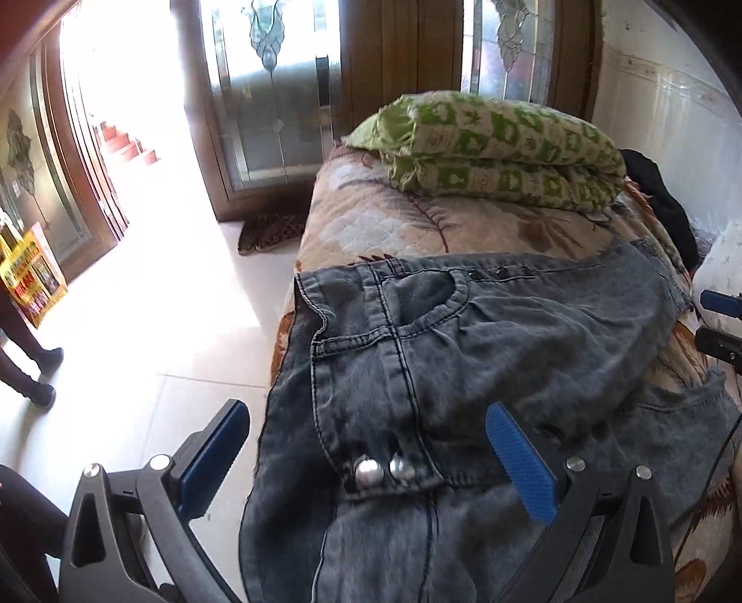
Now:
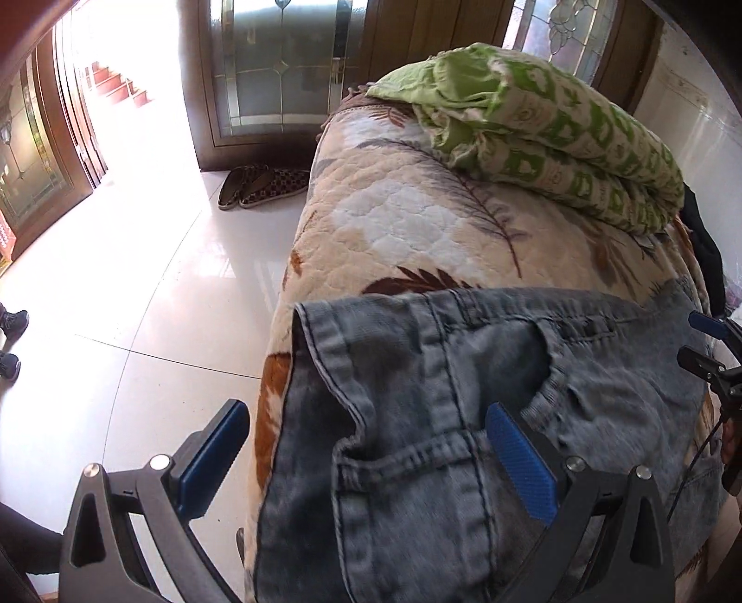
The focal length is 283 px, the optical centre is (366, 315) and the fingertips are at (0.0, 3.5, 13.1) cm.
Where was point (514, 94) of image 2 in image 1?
[423, 129]
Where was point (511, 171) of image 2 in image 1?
[445, 184]
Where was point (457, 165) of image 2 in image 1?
[406, 188]
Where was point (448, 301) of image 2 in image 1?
[382, 265]
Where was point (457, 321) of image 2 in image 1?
[388, 274]
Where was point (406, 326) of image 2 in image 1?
[354, 278]
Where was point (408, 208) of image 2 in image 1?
[368, 223]
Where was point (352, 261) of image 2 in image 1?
[331, 258]
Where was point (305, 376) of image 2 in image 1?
[302, 318]
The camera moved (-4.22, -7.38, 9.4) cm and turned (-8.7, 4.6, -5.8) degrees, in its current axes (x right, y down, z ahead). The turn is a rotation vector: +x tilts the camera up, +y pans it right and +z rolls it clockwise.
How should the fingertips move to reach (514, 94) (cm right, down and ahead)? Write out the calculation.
Match in image 1: (423, 129)
Lens distortion: too large to triangulate
Depth ≈ 13.7 cm
Right of the camera ≈ 10.9 cm
Down from the camera ≈ -16.1 cm
Offset = (right, down, depth) - fingertips = (10.9, -16.1, 13.7) - (0.0, 3.5, 13.1) = (10.9, -19.6, 0.6) cm
If I closed now, would that point be between the fingertips? no
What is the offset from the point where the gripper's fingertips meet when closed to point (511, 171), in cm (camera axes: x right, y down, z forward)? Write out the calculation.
Match in image 1: (445, 184)
Lens distortion: too large to triangulate
Depth ≈ 21.7 cm
Right of the camera ≈ 13.8 cm
Down from the camera ≈ -13.6 cm
Offset = (right, down, depth) - fingertips = (13.8, -13.6, 21.7) - (0.0, 3.5, 13.1) = (13.8, -17.1, 8.6) cm
If I closed now, would that point be between the fingertips? no
